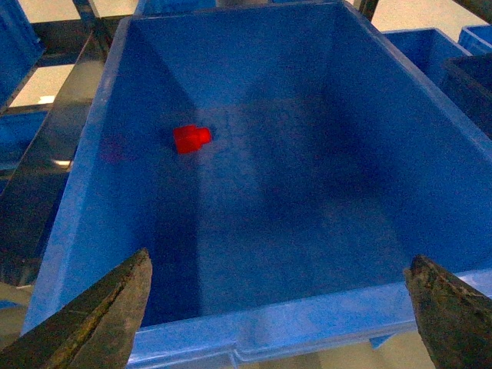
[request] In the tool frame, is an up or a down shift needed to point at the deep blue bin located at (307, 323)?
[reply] Move the gripper down.
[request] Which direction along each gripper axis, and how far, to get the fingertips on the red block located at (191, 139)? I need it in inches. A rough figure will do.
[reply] Go 4 in left, 4 in down and 16 in forward.
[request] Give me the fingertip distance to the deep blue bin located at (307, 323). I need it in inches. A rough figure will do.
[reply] It measures 3 in.
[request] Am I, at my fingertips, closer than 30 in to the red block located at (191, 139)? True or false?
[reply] true
